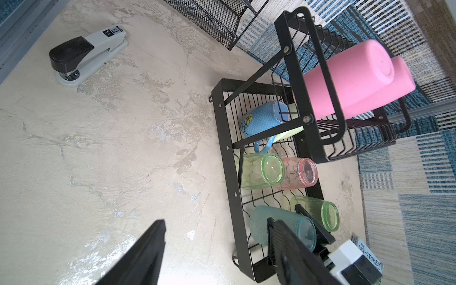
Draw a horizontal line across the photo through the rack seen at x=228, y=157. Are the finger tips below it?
Yep.
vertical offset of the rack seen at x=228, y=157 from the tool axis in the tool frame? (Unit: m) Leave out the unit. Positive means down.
0.114
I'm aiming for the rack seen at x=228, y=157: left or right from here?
right
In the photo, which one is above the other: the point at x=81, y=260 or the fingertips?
The fingertips.
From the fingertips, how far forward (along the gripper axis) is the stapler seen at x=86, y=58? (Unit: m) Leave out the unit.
0.253
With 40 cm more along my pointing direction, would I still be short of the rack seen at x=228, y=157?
Nope.
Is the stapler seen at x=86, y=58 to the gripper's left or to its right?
left
